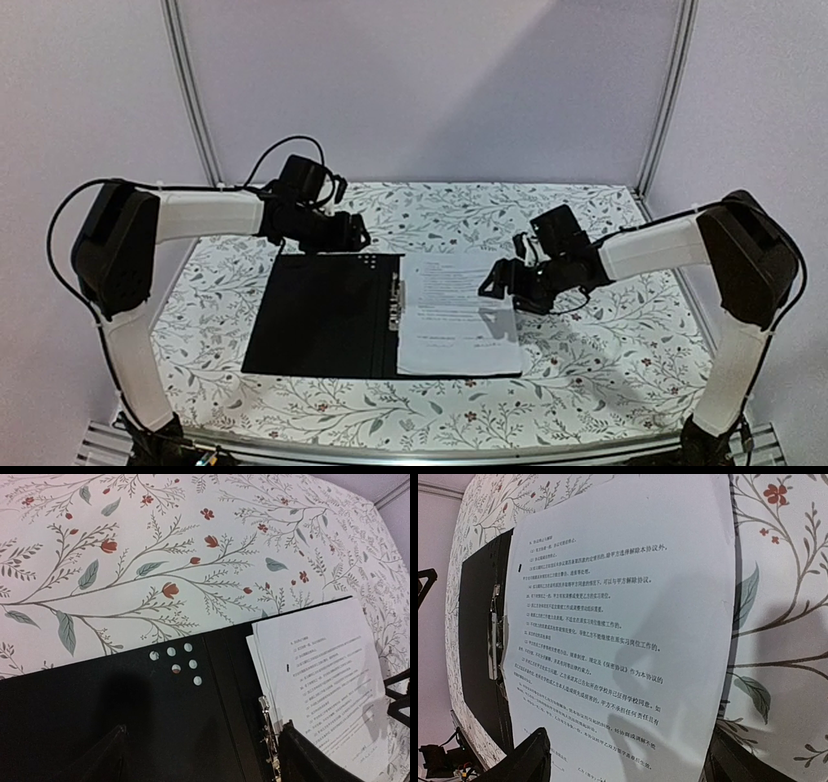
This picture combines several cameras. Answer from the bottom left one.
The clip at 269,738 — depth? 192mm
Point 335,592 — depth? 275mm
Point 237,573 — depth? 225mm
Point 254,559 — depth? 237mm
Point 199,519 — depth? 226mm
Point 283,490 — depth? 296mm
